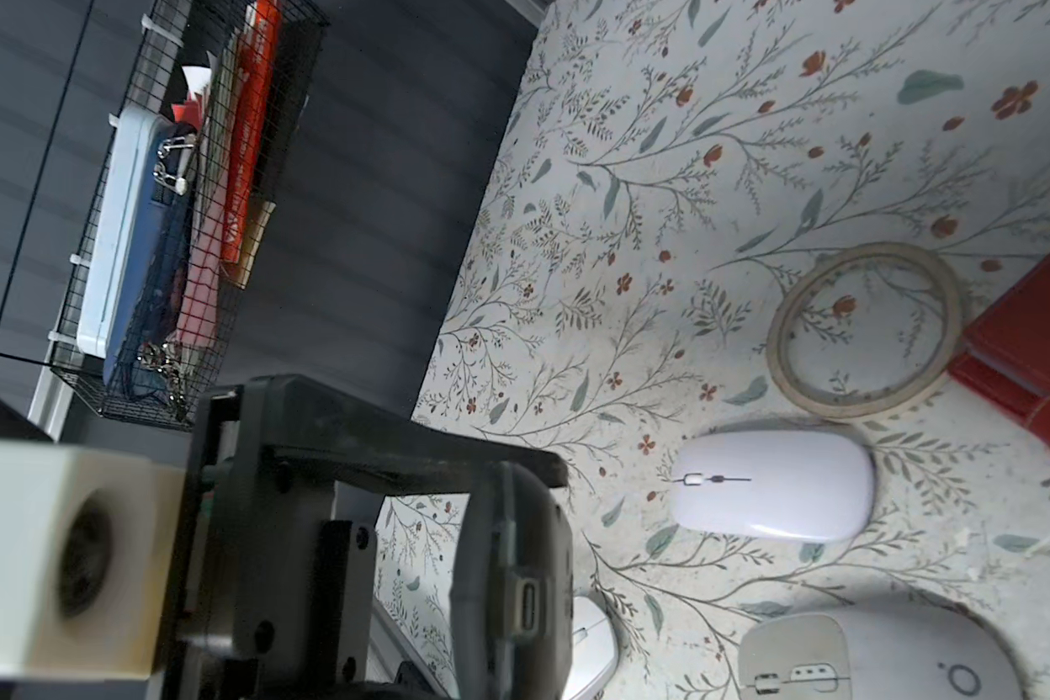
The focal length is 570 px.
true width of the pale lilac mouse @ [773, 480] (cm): 5.4
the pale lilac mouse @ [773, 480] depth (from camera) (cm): 30.4
